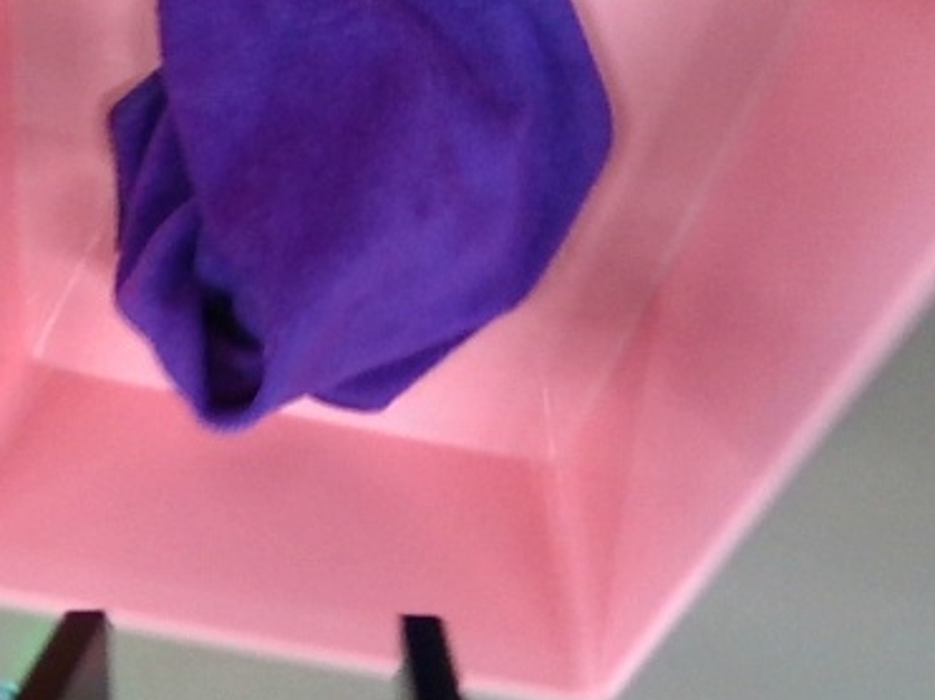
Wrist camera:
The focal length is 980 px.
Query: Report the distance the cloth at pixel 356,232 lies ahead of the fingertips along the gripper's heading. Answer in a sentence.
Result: Along where the gripper points, the separation between its tips and the cloth at pixel 356,232 is 12cm.
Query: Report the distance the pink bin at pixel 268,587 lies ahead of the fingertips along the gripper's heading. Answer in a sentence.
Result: Along where the gripper points, the separation between its tips and the pink bin at pixel 268,587 is 17cm.
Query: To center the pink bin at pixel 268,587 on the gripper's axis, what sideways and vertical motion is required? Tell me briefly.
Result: Move 1cm left and 6cm down.
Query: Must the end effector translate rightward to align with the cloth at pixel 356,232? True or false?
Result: true
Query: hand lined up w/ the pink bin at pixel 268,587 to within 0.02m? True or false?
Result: false
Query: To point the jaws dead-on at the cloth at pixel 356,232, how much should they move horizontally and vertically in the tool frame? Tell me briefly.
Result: Move 2cm right and 7cm up.
